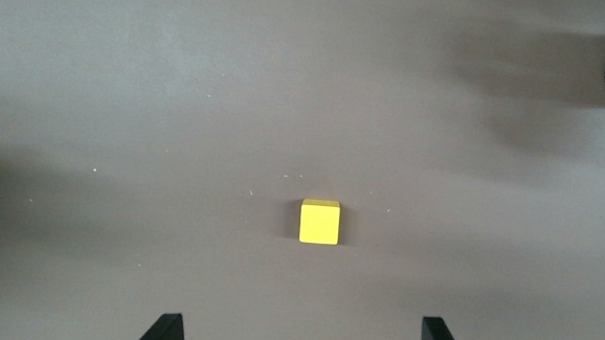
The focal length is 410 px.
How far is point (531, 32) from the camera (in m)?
0.539
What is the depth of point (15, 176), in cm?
56.5
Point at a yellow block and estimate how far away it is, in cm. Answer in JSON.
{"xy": [320, 214], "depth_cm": 51.6}
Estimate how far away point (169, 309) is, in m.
0.589
